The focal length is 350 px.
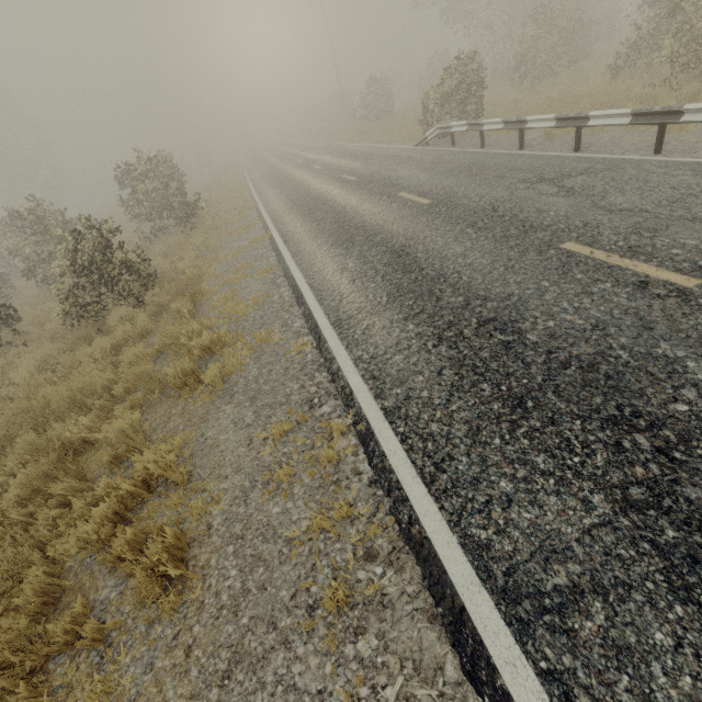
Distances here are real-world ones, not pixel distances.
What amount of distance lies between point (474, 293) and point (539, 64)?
19912 millimetres

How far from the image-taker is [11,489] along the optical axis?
4.45 metres

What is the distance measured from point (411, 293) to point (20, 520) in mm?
5971

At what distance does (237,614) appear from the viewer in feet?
9.14

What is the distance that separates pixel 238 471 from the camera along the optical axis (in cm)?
397

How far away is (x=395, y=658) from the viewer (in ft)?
7.48

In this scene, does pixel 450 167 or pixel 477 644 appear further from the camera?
pixel 450 167

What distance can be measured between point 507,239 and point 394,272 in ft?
6.25

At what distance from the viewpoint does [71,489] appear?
14.8ft

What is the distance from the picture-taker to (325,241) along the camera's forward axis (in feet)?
28.6

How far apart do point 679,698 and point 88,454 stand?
6697mm

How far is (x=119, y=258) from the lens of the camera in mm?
8688

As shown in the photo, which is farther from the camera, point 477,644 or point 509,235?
point 509,235

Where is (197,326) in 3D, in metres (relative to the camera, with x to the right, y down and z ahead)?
(-2.91, -0.47, 6.68)

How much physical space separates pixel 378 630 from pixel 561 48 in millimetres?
26260

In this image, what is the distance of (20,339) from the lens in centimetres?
1049

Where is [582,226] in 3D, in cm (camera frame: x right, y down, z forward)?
(355, -190, 537)

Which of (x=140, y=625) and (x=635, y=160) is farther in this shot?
(x=635, y=160)

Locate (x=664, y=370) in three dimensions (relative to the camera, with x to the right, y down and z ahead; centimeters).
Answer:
(271, 17, 304)

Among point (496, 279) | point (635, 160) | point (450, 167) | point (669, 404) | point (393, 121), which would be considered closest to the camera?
point (669, 404)

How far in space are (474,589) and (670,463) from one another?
1.64m

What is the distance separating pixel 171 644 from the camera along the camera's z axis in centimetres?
276

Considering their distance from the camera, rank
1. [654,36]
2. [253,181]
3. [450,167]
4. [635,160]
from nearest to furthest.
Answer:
[635,160] → [450,167] → [654,36] → [253,181]
